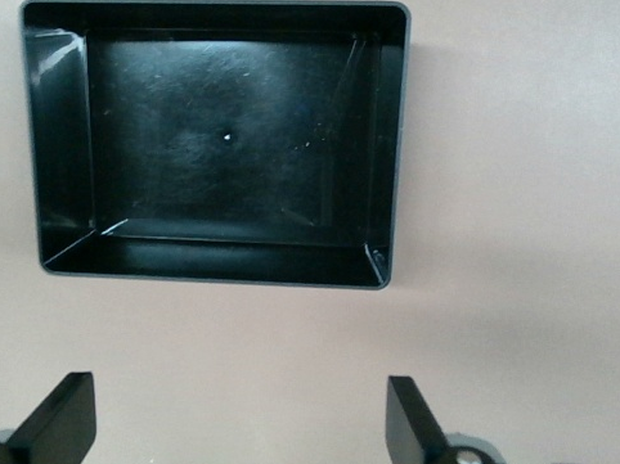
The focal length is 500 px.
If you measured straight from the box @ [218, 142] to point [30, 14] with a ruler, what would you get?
I'd say 20.4 cm.
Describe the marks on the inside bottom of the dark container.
Faint pale scuffs and small white specks
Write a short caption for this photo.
Empty black bin in front of an open gripper
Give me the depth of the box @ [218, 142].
About 51.3 cm from the camera.
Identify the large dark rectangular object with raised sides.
It is an empty black plastic tray.
